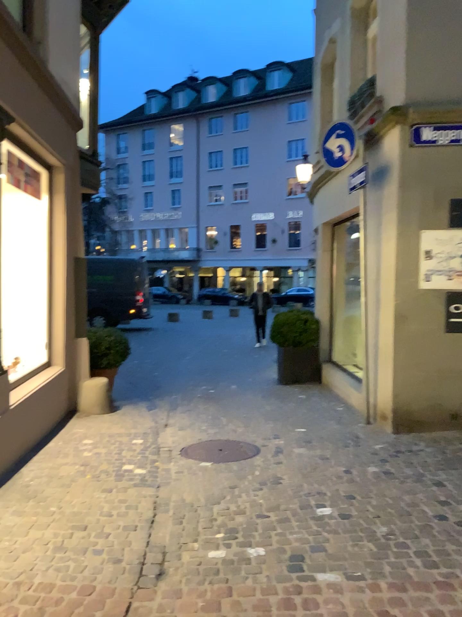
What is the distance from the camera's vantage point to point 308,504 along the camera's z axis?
3293mm

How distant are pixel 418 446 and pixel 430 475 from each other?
731 millimetres

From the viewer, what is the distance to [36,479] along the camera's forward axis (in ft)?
12.4

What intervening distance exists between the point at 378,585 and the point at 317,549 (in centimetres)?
40

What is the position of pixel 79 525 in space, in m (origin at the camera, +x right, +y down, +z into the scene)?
(-0.90, 1.33, 3.03)

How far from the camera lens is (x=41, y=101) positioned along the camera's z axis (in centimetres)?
460

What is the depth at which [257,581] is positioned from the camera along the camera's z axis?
2.43m

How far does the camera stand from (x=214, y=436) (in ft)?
16.3

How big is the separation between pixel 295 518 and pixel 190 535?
0.65m

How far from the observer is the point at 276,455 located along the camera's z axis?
435cm

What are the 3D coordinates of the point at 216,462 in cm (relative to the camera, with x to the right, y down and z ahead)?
(-11, 134, 422)

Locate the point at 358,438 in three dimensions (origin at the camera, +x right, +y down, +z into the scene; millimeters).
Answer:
(1197, 1273, 4730)

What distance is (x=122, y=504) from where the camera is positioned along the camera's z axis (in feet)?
11.1

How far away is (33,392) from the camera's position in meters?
4.53

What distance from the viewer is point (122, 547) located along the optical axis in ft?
9.12

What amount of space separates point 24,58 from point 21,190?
1156 mm
